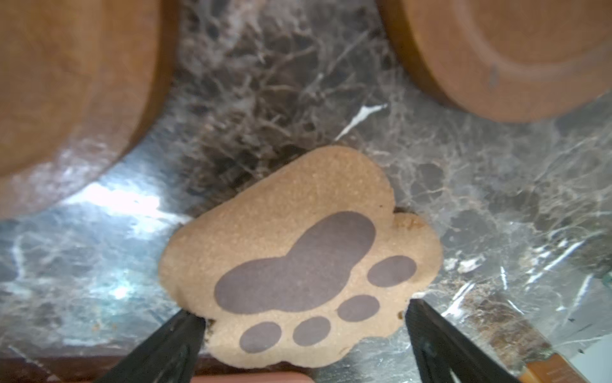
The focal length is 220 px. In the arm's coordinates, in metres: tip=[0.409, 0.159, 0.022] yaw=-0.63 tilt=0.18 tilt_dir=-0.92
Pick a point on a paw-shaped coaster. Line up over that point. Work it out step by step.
Paw-shaped coaster: at (300, 264)
Spot straight below the gripper: (302, 308)
Gap right in the image: about 0.000 m
Gap up in the image: about 0.026 m
Image right, in the arm's axes = (cos(yaw), sin(yaw)) = (cos(-0.63), sin(-0.63)) = (0.808, -0.589)
Image up, in the arm's axes = (-sin(yaw), cos(yaw)) = (0.589, 0.808)
Move = gap right * image right + gap up * image up = 0.000 * (0.808, -0.589) + 0.026 * (0.589, 0.808) = (0.015, 0.021) m
Target = tip + move = (0.409, 0.159) + (0.015, 0.021) = (0.424, 0.180) m
Distance to move = sqrt(0.015^2 + 0.021^2) = 0.026 m
Already lined up (within 0.02 m)? 0.026 >= 0.02, so no
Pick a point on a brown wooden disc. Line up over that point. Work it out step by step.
Brown wooden disc: at (515, 60)
Spot straight below the gripper: (302, 308)
Gap right in the image: about 0.058 m
Gap up in the image: about 0.090 m
Image right, in the arm's axes = (cos(yaw), sin(yaw)) = (cos(-0.63), sin(-0.63)) = (0.808, -0.589)
Image up, in the arm's axes = (-sin(yaw), cos(yaw)) = (0.589, 0.808)
Move = gap right * image right + gap up * image up = 0.058 * (0.808, -0.589) + 0.090 * (0.589, 0.808) = (0.100, 0.039) m
Target = tip + move = (0.409, 0.159) + (0.100, 0.039) = (0.509, 0.198) m
Distance to move = sqrt(0.100^2 + 0.039^2) = 0.107 m
Already lined up (within 0.02 m)? 0.107 >= 0.02, so no
